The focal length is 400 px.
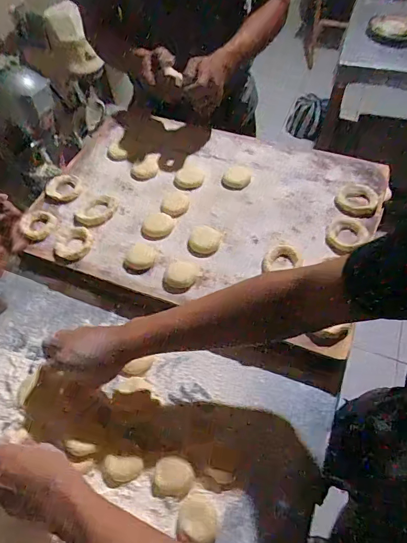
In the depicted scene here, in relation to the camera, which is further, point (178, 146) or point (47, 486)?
point (178, 146)

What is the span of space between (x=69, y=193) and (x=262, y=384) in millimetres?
497

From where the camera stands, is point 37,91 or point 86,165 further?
point 37,91

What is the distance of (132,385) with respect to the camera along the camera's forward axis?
577mm

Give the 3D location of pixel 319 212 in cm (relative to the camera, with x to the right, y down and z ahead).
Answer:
(20.8, -10.6, 71.1)

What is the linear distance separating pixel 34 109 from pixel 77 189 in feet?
3.579

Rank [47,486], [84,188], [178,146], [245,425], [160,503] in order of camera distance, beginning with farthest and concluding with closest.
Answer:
[178,146] → [84,188] → [245,425] → [160,503] → [47,486]

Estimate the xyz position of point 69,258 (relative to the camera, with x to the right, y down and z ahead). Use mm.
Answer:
(-229, -23, 677)

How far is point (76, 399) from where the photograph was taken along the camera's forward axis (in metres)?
0.562

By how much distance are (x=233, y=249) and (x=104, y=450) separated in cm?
35.7

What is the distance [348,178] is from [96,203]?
482 mm

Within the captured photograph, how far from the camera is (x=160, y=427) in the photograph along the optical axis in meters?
0.543

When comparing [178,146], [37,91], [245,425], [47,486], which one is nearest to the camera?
[47,486]

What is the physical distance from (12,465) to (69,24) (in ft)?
5.796

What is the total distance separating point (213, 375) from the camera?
0.589 m

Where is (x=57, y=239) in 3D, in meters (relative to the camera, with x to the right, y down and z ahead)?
(-0.254, -0.055, 0.691)

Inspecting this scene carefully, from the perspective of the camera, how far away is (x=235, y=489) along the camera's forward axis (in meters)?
0.496

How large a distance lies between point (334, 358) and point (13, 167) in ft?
5.813

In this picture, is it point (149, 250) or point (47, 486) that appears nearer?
point (47, 486)

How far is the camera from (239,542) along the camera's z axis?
0.463m

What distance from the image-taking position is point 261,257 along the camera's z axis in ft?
2.163

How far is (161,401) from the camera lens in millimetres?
565

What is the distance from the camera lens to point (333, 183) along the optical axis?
0.762 meters
